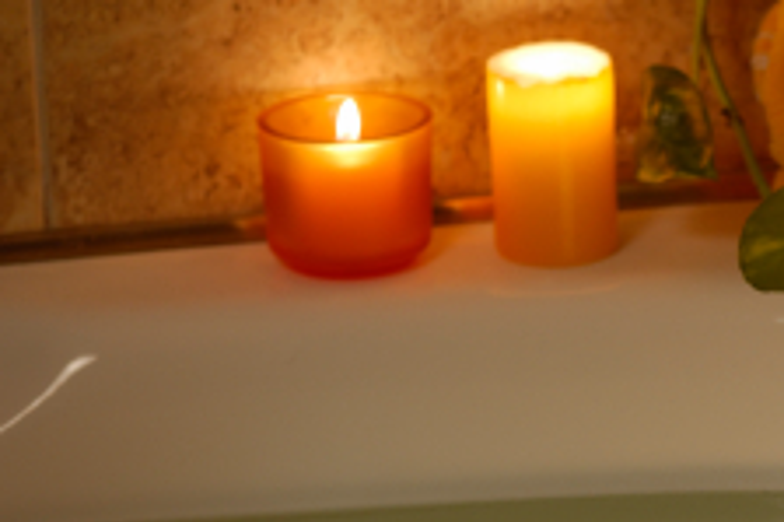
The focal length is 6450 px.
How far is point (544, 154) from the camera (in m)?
2.525
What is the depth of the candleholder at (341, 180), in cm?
255.0
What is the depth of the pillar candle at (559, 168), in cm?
255.0
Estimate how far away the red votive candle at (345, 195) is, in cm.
255.0
